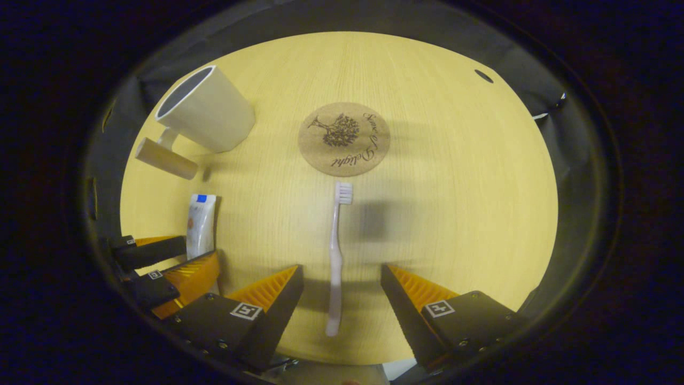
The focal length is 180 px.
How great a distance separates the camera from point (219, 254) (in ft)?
0.50

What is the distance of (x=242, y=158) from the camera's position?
0.541 feet

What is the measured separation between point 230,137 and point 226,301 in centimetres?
17.1

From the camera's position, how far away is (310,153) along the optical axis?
15.9 centimetres

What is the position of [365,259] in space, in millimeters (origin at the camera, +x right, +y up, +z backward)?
(20, -65, -146)

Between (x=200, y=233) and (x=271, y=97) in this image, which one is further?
(x=271, y=97)

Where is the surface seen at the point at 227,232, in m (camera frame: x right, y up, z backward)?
(-0.126, -0.044, -0.154)

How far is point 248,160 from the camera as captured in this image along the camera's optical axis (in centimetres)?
16.4

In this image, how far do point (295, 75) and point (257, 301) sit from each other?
29.1cm

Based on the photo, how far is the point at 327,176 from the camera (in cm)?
15.8

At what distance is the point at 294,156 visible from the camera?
162 mm

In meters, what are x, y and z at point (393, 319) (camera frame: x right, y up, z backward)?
(0.055, -0.150, -0.135)

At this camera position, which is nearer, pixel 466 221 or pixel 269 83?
pixel 466 221

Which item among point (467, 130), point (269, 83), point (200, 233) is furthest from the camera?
point (269, 83)

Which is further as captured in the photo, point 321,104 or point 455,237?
point 321,104

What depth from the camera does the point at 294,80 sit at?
17.9 cm

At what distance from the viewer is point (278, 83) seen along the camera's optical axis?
0.18 metres

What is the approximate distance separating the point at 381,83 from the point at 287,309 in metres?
0.28

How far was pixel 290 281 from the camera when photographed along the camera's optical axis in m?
0.12

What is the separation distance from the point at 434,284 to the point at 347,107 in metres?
0.20

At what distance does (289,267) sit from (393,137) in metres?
0.18

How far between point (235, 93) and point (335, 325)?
285 mm

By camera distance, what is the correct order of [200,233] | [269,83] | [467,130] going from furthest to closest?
1. [269,83]
2. [467,130]
3. [200,233]
